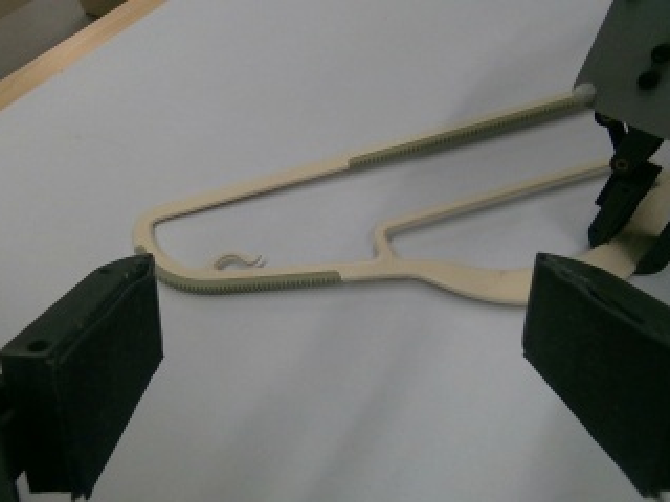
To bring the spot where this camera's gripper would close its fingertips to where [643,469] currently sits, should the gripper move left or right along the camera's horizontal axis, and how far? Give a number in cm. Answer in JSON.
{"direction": "right", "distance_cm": 4.7}

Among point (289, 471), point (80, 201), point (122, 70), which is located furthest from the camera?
point (122, 70)

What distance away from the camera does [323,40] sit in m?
0.370

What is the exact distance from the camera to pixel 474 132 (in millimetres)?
285

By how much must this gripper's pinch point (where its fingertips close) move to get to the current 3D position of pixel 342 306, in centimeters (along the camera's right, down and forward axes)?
(0.3, 2.0, 10.8)

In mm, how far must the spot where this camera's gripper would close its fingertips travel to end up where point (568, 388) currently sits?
54

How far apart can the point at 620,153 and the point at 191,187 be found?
0.744ft

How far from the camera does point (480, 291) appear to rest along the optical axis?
0.219 m

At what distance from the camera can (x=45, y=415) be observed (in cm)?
6.2

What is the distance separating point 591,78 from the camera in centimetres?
18.6

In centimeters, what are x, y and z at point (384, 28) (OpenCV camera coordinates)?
(3.9, -18.1, 37.3)

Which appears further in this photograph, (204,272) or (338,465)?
(204,272)

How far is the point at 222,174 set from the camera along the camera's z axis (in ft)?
0.937

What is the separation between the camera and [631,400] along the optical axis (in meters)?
0.075

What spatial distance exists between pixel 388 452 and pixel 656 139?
16.7cm

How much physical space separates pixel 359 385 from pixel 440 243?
8.7 cm

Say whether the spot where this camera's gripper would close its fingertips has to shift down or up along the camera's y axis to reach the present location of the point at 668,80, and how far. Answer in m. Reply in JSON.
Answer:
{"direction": "up", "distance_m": 0.067}

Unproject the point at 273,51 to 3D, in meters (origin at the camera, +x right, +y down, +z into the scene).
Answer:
(-0.051, -0.164, 0.368)

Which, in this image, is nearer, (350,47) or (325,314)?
(325,314)

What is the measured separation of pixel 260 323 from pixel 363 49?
0.801 ft

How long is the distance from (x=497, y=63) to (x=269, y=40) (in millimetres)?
182

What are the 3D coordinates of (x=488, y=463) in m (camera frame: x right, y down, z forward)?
(0.058, 0.081, 0.178)

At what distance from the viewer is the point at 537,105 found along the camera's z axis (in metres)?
0.290

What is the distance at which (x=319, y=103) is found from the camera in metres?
0.321

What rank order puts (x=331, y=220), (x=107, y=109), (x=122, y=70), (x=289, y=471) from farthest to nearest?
(x=122, y=70) > (x=107, y=109) > (x=331, y=220) > (x=289, y=471)

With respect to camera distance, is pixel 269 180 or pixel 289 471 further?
pixel 269 180

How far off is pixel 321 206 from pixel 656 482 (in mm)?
208
